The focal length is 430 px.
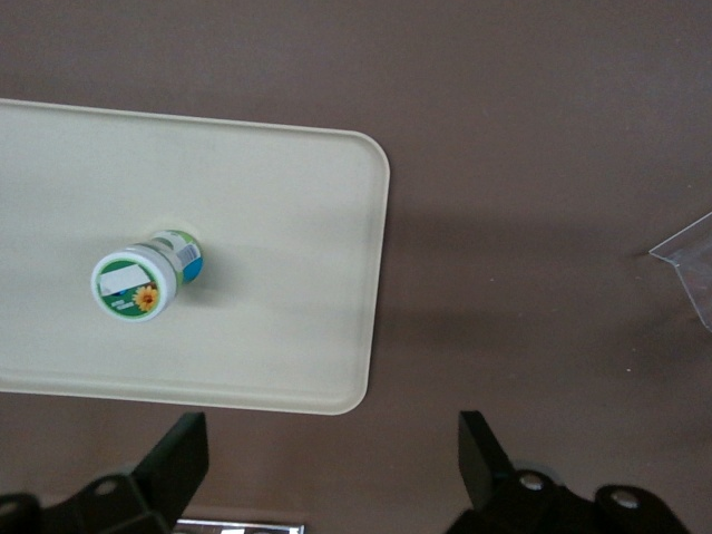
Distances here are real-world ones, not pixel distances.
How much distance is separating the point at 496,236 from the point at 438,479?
0.273 m

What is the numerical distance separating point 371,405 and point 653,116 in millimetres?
363

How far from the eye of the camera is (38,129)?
1.161 ft

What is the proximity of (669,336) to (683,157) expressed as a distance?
0.561 feet

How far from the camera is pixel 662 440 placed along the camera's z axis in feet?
1.471

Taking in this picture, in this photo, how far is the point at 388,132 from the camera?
35.6 cm

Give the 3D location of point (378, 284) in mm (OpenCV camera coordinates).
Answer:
(21, 16, 395)

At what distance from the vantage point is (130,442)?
0.447 meters

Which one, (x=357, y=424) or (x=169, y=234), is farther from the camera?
(x=357, y=424)

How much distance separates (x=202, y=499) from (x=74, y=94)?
1.373 feet

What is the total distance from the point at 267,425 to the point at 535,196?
13.41 inches

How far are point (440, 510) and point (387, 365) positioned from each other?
19.5 centimetres

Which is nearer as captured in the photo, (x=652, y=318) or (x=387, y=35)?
(x=387, y=35)

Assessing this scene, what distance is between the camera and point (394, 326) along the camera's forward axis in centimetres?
40.9

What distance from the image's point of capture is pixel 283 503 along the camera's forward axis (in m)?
0.471

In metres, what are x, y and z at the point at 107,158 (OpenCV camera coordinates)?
(-0.209, -0.091, 0.361)

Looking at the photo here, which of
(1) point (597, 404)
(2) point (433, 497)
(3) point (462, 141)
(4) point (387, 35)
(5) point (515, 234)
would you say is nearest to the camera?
(4) point (387, 35)

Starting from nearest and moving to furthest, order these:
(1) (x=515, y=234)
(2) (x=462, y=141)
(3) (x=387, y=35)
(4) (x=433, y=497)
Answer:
(3) (x=387, y=35), (2) (x=462, y=141), (1) (x=515, y=234), (4) (x=433, y=497)

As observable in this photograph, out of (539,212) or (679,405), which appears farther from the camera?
(679,405)

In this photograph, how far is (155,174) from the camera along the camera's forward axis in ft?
1.198

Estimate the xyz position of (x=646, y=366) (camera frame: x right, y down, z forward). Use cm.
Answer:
(29.1, 9.9, 42.2)

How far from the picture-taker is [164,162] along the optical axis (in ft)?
1.187

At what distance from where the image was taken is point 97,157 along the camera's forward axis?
0.361 m
